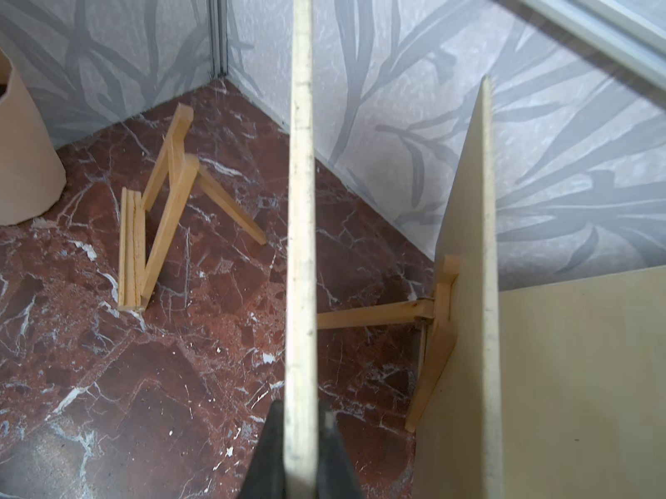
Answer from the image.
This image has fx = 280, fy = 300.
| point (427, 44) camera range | 44.3 cm |
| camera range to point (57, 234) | 41.0 cm |
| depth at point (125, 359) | 37.0 cm |
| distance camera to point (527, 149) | 44.8 cm |
